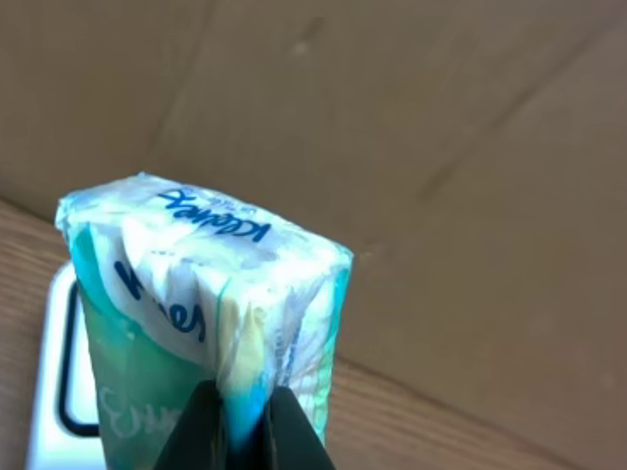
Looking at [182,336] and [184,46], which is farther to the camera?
[184,46]

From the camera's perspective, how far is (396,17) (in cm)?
23.6

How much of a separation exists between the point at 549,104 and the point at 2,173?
1.116ft

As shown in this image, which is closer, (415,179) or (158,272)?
(158,272)

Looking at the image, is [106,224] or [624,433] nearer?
[106,224]

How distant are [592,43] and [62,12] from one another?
244 millimetres

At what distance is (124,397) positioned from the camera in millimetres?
110

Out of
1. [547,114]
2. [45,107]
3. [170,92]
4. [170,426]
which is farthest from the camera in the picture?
[45,107]

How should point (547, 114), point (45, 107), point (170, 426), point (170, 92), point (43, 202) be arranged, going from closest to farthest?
1. point (170, 426)
2. point (547, 114)
3. point (170, 92)
4. point (45, 107)
5. point (43, 202)

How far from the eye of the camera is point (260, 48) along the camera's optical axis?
0.258 metres

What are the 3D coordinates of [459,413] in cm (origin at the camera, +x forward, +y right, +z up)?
(45.4, 11.4, -14.1)

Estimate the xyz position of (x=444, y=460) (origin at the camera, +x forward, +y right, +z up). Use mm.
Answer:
(423, 95, -167)

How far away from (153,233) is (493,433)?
429 millimetres

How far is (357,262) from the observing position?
355mm

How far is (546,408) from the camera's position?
1.407ft

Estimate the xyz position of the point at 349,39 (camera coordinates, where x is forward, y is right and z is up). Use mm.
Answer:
(247, 16, 88)

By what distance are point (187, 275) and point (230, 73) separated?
202 mm

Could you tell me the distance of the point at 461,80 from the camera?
0.828ft

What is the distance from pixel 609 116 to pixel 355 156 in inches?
4.58

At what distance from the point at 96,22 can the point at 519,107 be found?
20.8 centimetres

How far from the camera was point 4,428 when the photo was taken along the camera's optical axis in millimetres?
300

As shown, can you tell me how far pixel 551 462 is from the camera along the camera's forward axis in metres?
0.469

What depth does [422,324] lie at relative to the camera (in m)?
0.388
